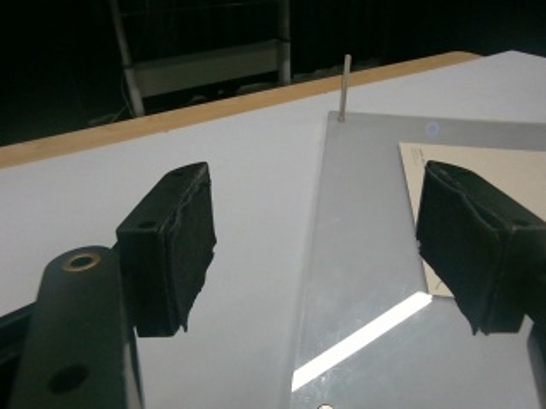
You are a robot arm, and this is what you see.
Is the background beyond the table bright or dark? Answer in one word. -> Dark
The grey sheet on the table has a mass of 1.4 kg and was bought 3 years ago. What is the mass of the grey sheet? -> 1.4 kg
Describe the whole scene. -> Two dark gripper fingers reach over a white table with a wood-coloured edge. On the table is a grey, see-through-looking sheet with a thin upright peg at its far corner and a flat beige piece on the right. The area beyond the table is very dark, with a pale frame-like structure in it.
is the sheet at (x=529, y=183) further away than 16 centimeters from cam
Answer in JSON. -> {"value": true}
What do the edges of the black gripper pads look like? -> The edges of the black pads look ragged and torn.
